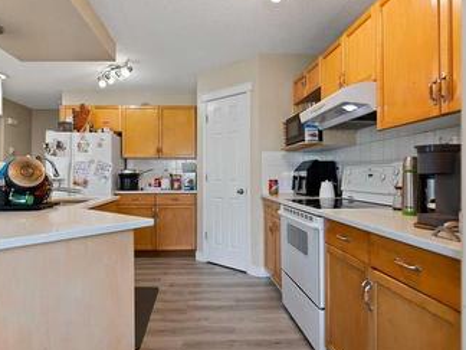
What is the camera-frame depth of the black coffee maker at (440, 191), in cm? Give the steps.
Opposite edges: (436, 143), (438, 226)
Real span parallel to the image plane ~ 31.6 cm
Span in pixels = sqrt((438 - 436)**2 + (226 - 143)**2) = 83 px
Focal length ~ 320 px
Distance = focal length * real span / span in pixels = 320 * 31.6 / 83 = 121.8 cm
